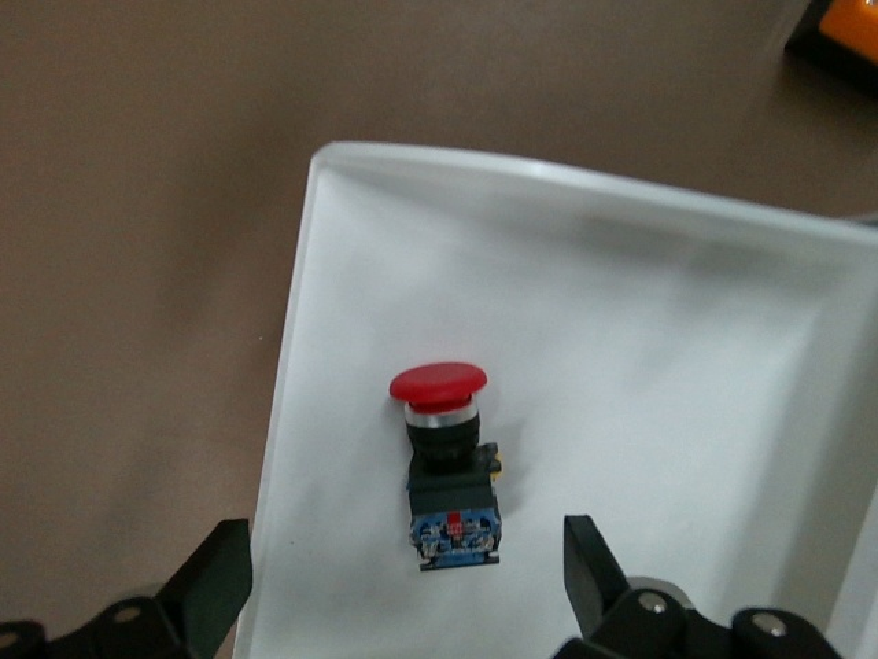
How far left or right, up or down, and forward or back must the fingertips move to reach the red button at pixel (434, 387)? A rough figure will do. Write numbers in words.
right eight millimetres, up nineteen millimetres and forward one hundred seven millimetres
